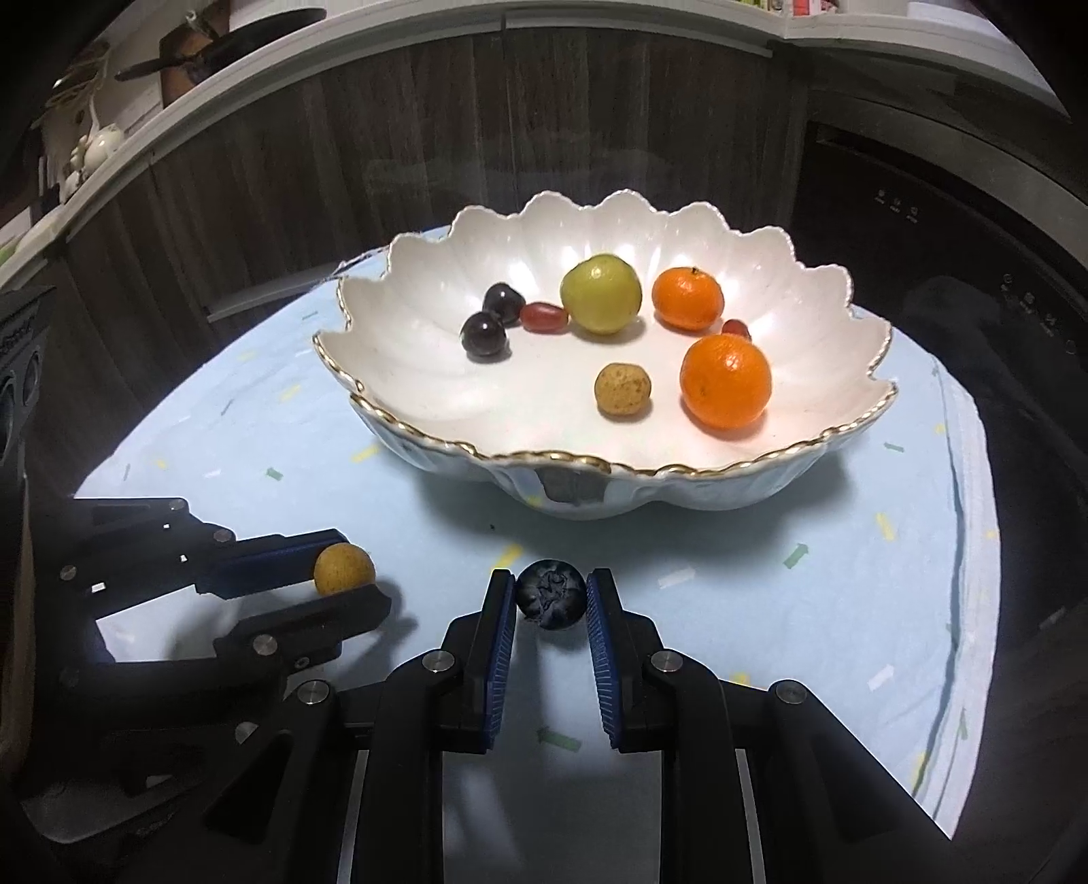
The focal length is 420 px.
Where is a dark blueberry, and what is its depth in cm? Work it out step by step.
Pixel: (550, 594)
Opposite edges: (551, 559), (551, 630)
Size in the image = 630 - 559 = 71 px
Physical size ≈ 2.1 cm
Depth = focal length * physical size / size in the image = 420 * 2.1 / 71 = 12.4 cm
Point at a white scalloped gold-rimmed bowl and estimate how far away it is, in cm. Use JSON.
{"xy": [545, 463], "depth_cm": 9.7}
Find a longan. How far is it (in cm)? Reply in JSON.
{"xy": [343, 570], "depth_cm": 12.2}
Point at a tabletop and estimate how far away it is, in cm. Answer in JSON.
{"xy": [850, 599], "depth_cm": 13.1}
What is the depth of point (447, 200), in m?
0.48
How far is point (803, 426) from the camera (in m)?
0.16
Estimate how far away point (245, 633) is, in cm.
8.5
